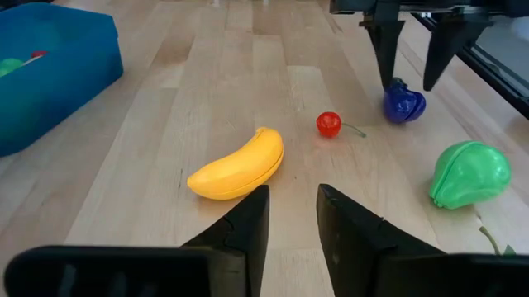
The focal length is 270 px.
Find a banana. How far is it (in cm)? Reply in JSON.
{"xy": [232, 176], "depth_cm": 20.8}
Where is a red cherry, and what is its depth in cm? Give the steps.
Position in the image: (327, 122)
Opposite edges: (328, 111), (328, 137)
Size in the image = 137 - 111 = 26 px
True size ≈ 2.6 cm
Distance = focal length × true size / size in the image = 270 × 2.6 / 26 = 27.0 cm
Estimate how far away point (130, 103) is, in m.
0.306
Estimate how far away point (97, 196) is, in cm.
22.0
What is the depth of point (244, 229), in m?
0.068
